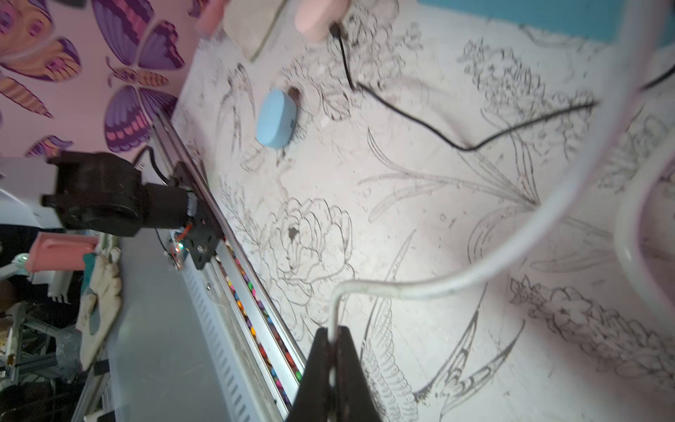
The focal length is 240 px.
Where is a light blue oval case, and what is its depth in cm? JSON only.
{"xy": [277, 116], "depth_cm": 25.2}
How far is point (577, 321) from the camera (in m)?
0.125
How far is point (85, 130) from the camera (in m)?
0.503
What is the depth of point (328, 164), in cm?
23.5
